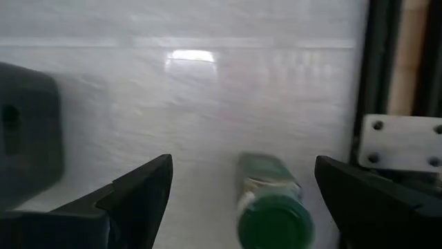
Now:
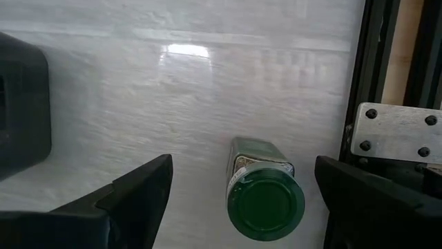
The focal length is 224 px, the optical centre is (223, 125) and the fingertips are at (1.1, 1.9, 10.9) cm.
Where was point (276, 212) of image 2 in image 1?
[285, 239]
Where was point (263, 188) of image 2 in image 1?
[271, 215]
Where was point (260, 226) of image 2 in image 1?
out of view
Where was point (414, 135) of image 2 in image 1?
[423, 145]
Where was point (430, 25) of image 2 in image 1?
[435, 33]
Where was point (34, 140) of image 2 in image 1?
[48, 164]
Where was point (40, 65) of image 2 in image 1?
[50, 91]
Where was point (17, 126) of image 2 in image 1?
[32, 151]
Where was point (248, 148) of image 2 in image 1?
[255, 169]
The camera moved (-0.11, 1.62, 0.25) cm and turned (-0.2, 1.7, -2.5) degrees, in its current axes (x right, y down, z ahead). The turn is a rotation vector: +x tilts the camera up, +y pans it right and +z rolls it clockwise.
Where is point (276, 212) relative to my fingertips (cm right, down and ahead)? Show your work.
In image 1: (285, 239)
Lens distortion: small
With the camera's turn undone = (285, 239) rotated by (0.2, -1.7, 2.5) degrees = (273, 240)
Disparity in y = 240 - 212 = 28 px
Pixels from centre = 240 - 125 = 115 px
Depth = (focal length × move down - pixels from centre × move ahead) / disparity = (224 × 1.62 - 115 × 0.25) / 28 = (362.88 - 28.75) / 28 = 334.13 / 28 = 11.9 cm
Right of the camera = (x - centre x) × depth / focal length = (276 - 223) × 11.9 / 224 = 2.8 cm
Down from the camera = (y - centre y) × depth / focal length = (212 - 125) × 11.9 / 224 = 4.6 cm
From the fingertips = (right, down, depth) - fingertips = (2.8, 4.6, 11.9) - (1.1, 1.9, 10.9) = (1.7, 2.7, 1.0) cm
Between the fingers? no
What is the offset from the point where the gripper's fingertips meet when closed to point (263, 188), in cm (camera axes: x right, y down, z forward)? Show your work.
In image 1: (271, 215)
Lens distortion: small
With the camera's turn undone = (271, 215) rotated by (0.2, -1.7, 2.5) degrees = (260, 215)
Disparity in y = 215 - 188 = 27 px
Pixels from centre = 215 - 125 = 90 px
Depth = (focal length × move down - pixels from centre × move ahead) / disparity = (224 × 1.62 - 90 × 0.25) / 27 = (362.88 - 22.5) / 27 = 340.38 / 27 = 12.6 cm
Right of the camera = (x - centre x) × depth / focal length = (263 - 223) × 12.6 / 224 = 2.2 cm
Down from the camera = (y - centre y) × depth / focal length = (188 - 125) × 12.6 / 224 = 3.5 cm
From the fingertips = (right, down, depth) - fingertips = (2.2, 3.5, 12.6) - (1.1, 1.9, 10.9) = (1.1, 1.6, 1.7) cm
Between the fingers? no
